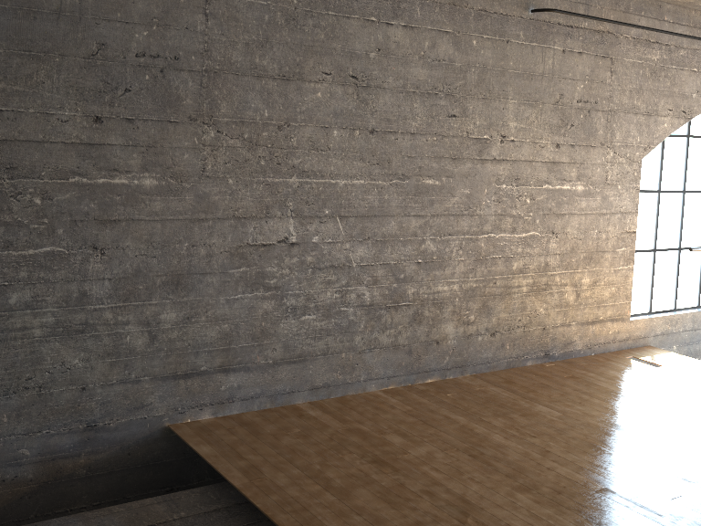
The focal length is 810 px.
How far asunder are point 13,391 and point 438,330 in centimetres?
238

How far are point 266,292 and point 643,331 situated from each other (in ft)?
10.5

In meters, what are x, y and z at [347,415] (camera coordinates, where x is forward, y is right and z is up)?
(4.26, -0.02, -0.77)

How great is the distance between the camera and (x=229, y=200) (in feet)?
13.0

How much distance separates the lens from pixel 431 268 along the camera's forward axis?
477cm

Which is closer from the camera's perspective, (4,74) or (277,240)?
(4,74)

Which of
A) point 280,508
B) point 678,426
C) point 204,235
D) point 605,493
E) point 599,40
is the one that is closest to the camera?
point 280,508

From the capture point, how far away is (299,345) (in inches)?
171

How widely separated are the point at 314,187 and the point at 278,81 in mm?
591

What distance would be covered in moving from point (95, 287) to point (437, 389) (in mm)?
2079

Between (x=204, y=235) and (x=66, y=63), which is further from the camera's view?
(x=204, y=235)

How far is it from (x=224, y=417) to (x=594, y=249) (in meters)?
2.86

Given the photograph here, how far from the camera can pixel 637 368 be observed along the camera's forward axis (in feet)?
17.9

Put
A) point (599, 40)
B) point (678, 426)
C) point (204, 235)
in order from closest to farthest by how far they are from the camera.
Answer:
point (204, 235), point (678, 426), point (599, 40)

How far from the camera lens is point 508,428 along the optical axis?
423 centimetres

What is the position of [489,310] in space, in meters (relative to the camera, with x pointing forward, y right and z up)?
(5.10, 0.87, -0.29)

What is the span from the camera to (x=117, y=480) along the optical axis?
12.8ft

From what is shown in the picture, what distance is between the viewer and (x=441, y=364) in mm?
4942

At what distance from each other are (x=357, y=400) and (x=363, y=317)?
1.46 feet

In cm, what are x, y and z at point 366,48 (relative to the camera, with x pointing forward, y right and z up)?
(426, 9, 115)

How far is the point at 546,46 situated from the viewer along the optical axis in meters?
5.01

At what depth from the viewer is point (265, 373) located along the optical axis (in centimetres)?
425

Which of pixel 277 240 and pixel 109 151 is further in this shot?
pixel 277 240
